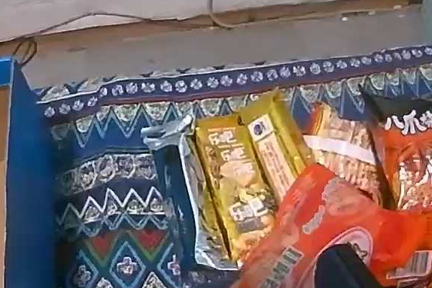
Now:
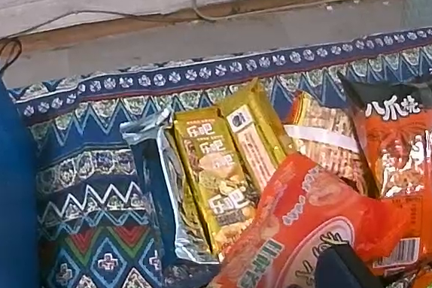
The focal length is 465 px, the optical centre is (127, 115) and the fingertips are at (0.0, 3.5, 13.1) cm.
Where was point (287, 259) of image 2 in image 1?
[306, 267]
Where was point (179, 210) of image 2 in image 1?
[199, 216]
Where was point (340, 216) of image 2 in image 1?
[359, 227]
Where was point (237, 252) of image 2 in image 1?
[256, 259]
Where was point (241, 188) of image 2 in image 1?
[260, 196]
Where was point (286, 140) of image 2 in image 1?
[305, 150]
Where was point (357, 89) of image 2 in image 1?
[377, 102]
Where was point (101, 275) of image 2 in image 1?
[119, 278]
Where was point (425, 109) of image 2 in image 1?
out of view
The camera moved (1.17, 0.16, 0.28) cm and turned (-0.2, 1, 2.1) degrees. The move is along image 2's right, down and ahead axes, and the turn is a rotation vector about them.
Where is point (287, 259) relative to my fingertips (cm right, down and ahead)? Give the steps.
In image 1: (306, 267)
Lens distortion: too large to triangulate
Depth ≈ 24.3 cm
Right of the camera ≈ 9.0 cm
Down from the camera ≈ 8.1 cm
Offset = (right, down, depth) − fingertips = (9.0, 8.1, 24.3) − (0.0, 3.5, 13.1) = (9.0, 4.6, 11.2) cm
Between the fingers? no
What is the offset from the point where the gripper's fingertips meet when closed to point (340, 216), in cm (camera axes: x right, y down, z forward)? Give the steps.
In image 1: (359, 227)
Lens distortion: too large to triangulate
Depth ≈ 23.9 cm
Right of the camera ≈ 12.1 cm
Down from the camera ≈ 5.8 cm
Offset = (right, down, depth) − fingertips = (12.1, 5.8, 23.9) − (0.0, 3.5, 13.1) = (12.1, 2.3, 10.8) cm
Between the fingers? no
